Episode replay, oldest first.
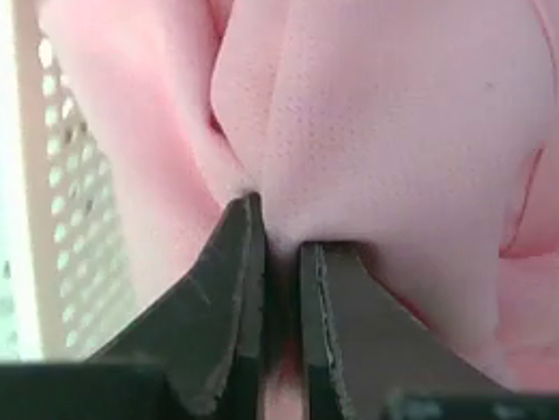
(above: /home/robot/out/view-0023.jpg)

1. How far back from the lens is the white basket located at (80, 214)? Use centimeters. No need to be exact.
32
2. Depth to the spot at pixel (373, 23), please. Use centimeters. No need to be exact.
13
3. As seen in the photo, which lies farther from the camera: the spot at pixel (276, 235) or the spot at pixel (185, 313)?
spot at pixel (276, 235)
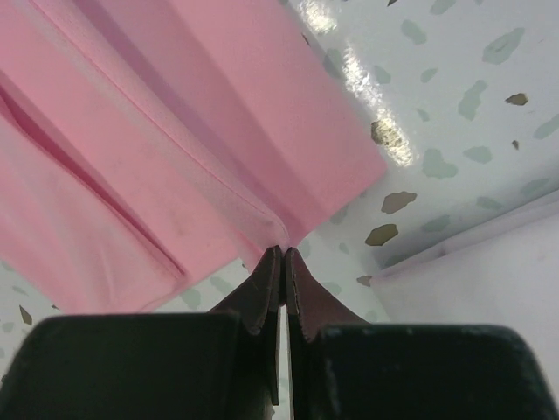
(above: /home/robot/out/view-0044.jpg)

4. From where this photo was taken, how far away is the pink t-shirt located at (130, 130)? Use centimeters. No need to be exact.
19
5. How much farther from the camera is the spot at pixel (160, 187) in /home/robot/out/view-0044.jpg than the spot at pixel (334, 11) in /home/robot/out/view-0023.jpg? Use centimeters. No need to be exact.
7
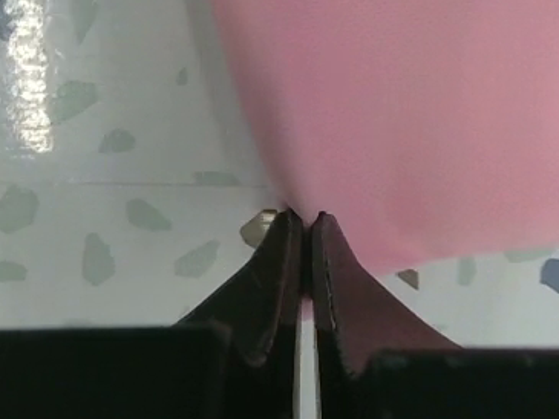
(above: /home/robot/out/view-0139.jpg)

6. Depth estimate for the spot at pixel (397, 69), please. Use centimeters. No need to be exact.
16
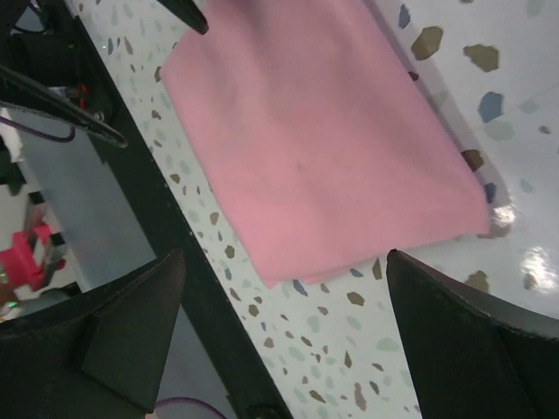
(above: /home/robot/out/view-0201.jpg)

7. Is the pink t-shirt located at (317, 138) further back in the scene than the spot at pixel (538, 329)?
yes
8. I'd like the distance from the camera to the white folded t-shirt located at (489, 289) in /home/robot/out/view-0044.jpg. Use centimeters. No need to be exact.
18
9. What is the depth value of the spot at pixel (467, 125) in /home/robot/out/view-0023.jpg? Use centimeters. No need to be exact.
13
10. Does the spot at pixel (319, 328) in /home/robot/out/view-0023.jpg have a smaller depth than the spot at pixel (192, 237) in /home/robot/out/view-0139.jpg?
yes
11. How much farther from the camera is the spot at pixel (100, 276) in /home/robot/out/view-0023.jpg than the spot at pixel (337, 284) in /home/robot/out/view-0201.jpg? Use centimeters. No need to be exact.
5
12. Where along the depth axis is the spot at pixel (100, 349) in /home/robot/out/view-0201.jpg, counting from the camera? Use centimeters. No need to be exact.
8
